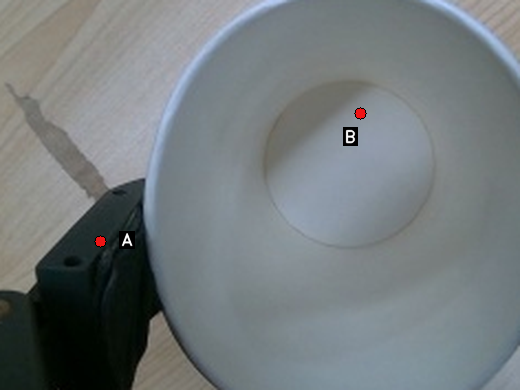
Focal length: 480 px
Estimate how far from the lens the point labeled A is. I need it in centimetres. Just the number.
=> 7.7
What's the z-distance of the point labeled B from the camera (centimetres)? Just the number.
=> 14.4
